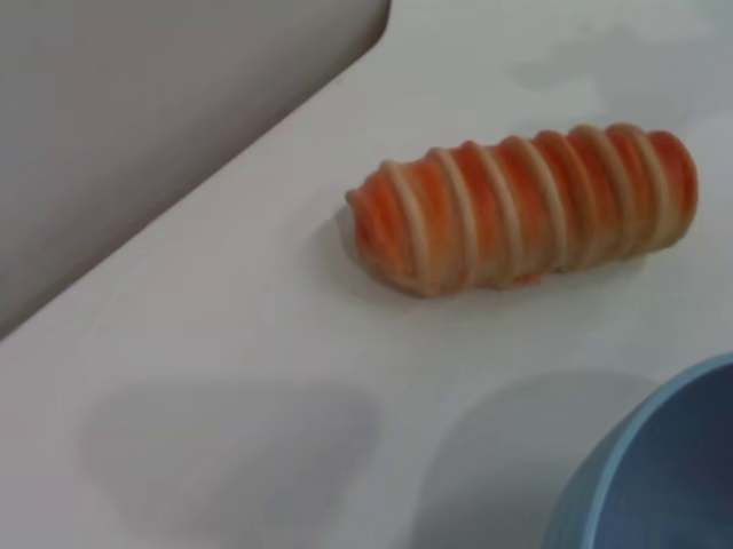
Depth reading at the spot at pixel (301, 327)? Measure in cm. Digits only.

28

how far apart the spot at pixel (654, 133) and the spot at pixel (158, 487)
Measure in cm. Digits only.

24

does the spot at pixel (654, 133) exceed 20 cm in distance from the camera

Yes.

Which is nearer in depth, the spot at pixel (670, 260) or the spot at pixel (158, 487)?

spot at pixel (158, 487)

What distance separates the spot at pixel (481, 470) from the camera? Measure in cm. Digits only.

25

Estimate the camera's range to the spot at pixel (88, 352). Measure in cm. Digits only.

27

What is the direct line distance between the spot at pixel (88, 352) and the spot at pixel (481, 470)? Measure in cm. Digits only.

16

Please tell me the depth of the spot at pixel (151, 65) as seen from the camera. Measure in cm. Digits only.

29

